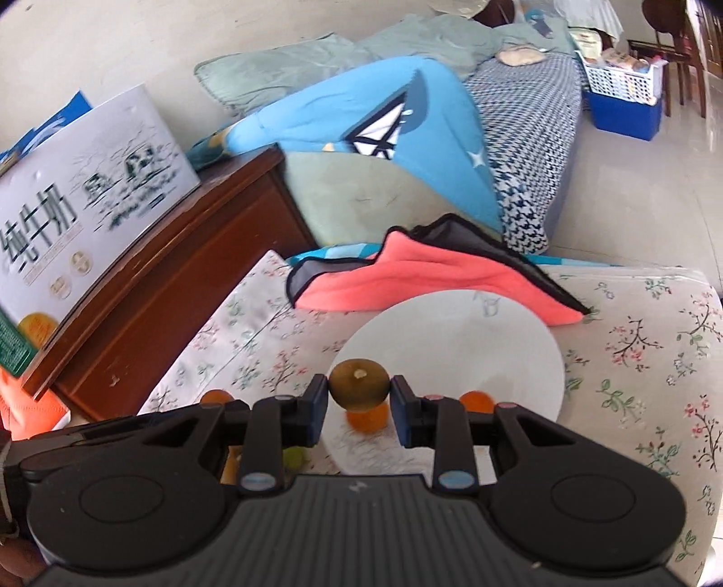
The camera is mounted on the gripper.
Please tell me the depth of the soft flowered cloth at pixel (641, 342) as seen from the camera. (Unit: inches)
8.3 in
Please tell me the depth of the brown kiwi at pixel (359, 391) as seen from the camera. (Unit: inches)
5.4 in
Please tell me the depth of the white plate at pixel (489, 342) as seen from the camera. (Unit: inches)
10.9 in
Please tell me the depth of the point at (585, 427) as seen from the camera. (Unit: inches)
7.5 in
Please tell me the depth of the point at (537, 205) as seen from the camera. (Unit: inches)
17.9 in
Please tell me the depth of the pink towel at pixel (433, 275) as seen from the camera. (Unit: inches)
13.6 in
